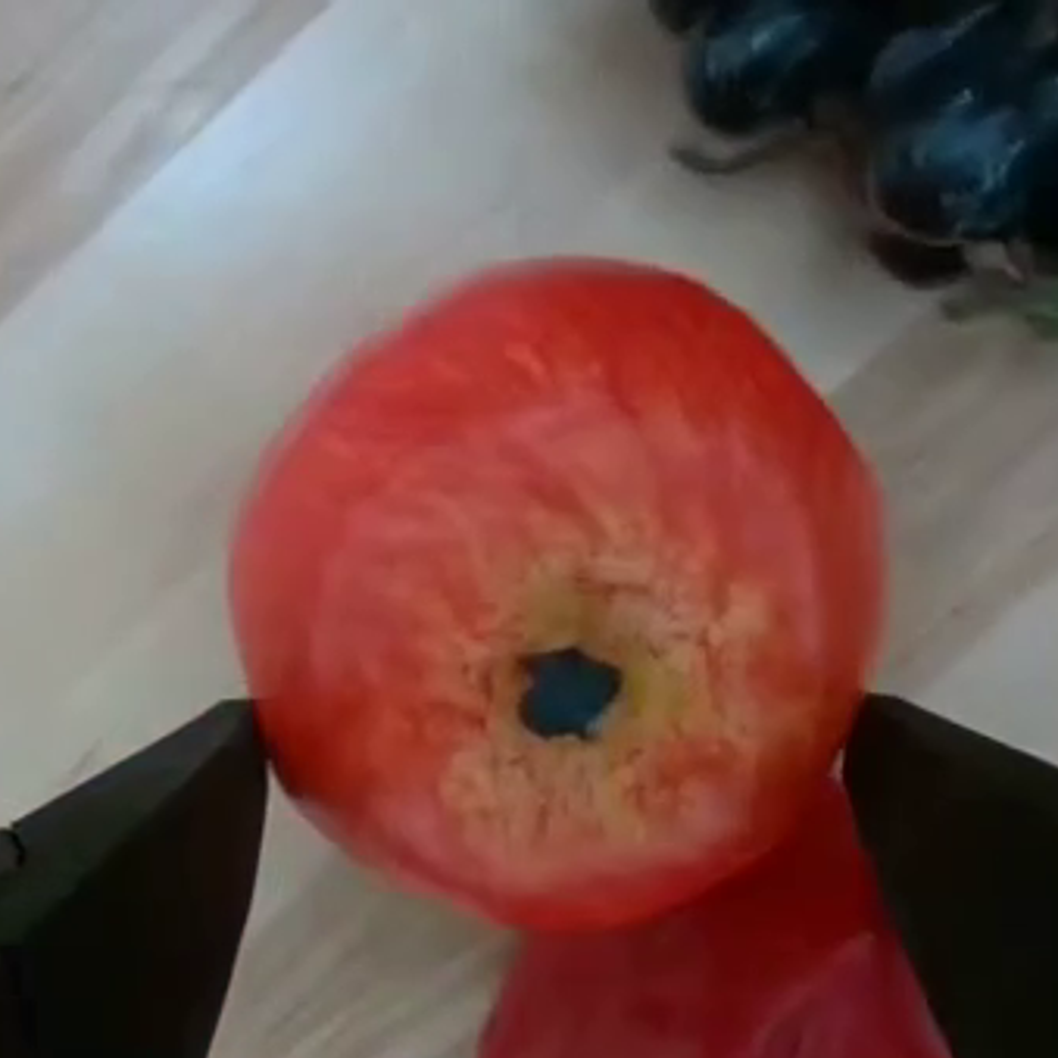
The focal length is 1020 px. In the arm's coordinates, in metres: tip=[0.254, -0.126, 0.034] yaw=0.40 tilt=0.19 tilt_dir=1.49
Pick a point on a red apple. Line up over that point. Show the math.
Red apple: pixel (553, 594)
Where the gripper would land: (556, 748)
Error right in the image ≈ -0.004 m
Error up in the image ≈ 0.020 m
Image right, in the arm's axes = (cos(yaw), sin(yaw)) = (cos(0.40), sin(0.40)) = (0.921, 0.389)
Image up, in the arm's axes = (-sin(yaw), cos(yaw)) = (-0.389, 0.921)
Move = error right × image right + error up × image up = -0.004 × (0.921, 0.389) + 0.020 × (-0.389, 0.921) = (-0.011, 0.017) m
Goal = tip + move = (0.254, -0.126) + (-0.011, 0.017) = (0.243, -0.109) m
Distance to move = √((-0.011)² + 0.017²) = 0.02025 m
Lined up before the move (within 0.02 m)? 0.02025 ≥ 0.02, so no
